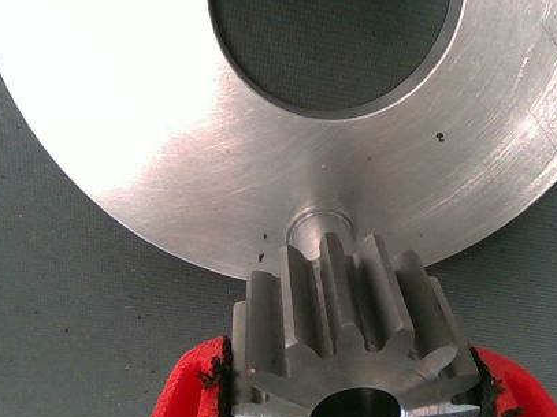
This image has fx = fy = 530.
- For this image, determine the depth of the small steel gear near <345, 372>. (in m) Round it. Reply in plain English.
- The small steel gear near <345, 372> is at a depth of 0.08 m.
- Does the surface at <32, 362> lie beyond 0.3 m of the camera? Yes or no?
- No
- Depth reading at the shiny disc near <153, 105>, in m? Round it. Reply in plain English.
- The depth of the shiny disc near <153, 105> is 0.11 m.
- camera to the surface at <509, 293> distance pls
(in m) Round it. Reply in plain English.
- The surface at <509, 293> sits 0.15 m from the camera.
- Would the surface at <474, 358> be farther from the viewpoint than the surface at <539, 198>? Yes or no?
- No
- For the surface at <75, 358> and the surface at <549, 130>, which is farther from the camera? Reply in plain English.
- Of the surface at <75, 358> and the surface at <549, 130>, the camera is farther from the surface at <75, 358>.
